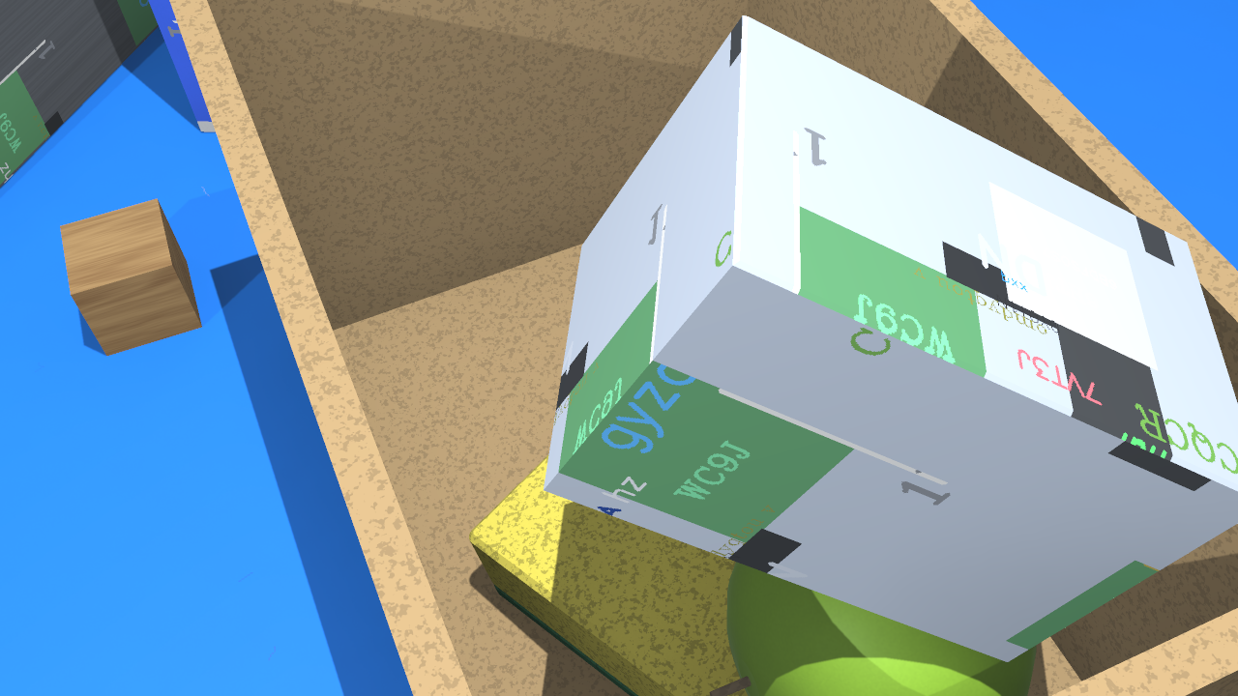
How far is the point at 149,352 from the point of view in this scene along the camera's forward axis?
50.0 centimetres

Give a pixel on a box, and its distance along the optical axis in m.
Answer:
(890, 360), 0.211 m

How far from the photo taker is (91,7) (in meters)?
0.578

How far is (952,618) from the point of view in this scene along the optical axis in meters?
0.267

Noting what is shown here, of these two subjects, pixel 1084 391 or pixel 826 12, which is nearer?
pixel 1084 391

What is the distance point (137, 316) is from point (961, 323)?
366 millimetres

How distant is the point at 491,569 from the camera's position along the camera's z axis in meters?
0.408

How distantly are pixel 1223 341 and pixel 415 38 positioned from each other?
0.851 ft

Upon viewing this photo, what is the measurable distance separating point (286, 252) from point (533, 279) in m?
0.217

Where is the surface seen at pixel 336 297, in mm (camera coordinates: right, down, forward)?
(-108, -19, 486)

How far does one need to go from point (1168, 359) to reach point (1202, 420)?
1.4 cm

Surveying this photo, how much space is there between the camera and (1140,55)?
1.915 ft

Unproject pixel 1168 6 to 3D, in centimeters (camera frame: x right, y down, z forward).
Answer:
(26.2, -16.3, 60.4)

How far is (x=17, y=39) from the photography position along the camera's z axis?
0.543 metres

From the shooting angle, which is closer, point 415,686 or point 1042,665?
point 415,686

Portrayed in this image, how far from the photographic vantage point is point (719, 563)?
0.376m

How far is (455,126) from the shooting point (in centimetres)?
44.8

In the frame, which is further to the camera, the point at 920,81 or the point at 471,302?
the point at 471,302
